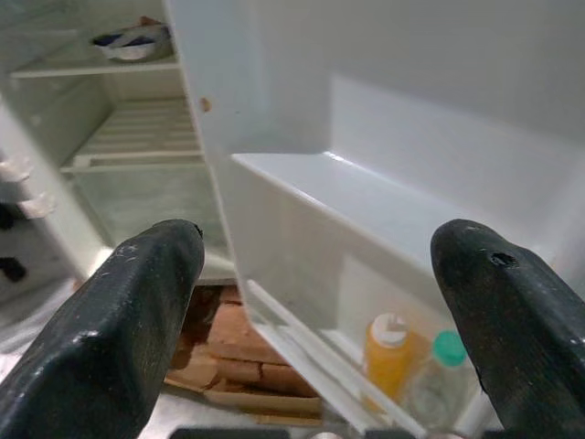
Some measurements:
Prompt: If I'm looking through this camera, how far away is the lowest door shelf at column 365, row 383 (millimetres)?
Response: 439 mm

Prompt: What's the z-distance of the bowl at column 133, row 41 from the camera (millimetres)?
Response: 571 mm

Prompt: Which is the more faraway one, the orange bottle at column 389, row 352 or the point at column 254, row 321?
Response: the point at column 254, row 321

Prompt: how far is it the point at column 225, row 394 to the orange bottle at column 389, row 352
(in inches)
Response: 19.5 in

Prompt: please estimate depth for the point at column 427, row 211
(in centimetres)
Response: 29.4 cm

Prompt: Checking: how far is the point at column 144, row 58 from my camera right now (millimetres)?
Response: 571 mm

